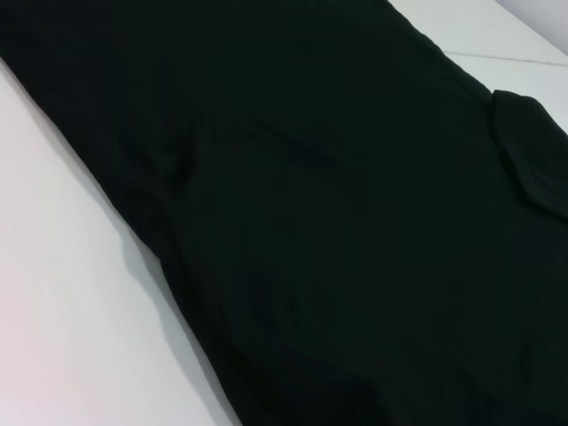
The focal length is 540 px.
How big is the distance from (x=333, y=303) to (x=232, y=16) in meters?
0.300

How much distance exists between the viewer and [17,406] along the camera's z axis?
0.188 metres

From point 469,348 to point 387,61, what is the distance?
0.338 metres

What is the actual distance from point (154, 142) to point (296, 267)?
110mm

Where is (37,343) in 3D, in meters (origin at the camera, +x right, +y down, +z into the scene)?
(-0.091, 0.048, 0.206)

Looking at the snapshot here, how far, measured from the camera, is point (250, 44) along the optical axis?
0.451 meters

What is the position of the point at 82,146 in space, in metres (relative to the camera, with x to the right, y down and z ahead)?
(-0.104, -0.037, 0.288)

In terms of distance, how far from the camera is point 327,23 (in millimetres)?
553

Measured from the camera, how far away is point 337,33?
548mm

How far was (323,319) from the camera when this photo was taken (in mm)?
268

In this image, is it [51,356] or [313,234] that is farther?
[313,234]

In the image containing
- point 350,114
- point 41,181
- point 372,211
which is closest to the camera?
point 41,181

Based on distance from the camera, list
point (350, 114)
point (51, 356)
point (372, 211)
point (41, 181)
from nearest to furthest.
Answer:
point (51, 356) < point (41, 181) < point (372, 211) < point (350, 114)

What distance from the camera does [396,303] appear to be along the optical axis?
299mm

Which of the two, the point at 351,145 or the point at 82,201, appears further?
the point at 351,145

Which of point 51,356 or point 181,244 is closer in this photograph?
point 51,356

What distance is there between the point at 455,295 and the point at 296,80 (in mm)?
216

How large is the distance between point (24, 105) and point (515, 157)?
1.324 feet

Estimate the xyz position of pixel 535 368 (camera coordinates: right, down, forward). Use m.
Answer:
(0.144, 0.086, 0.306)

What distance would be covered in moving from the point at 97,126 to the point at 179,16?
0.563 ft

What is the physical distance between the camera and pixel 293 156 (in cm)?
36.3

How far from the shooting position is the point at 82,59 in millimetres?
338

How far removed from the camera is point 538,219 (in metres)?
0.438
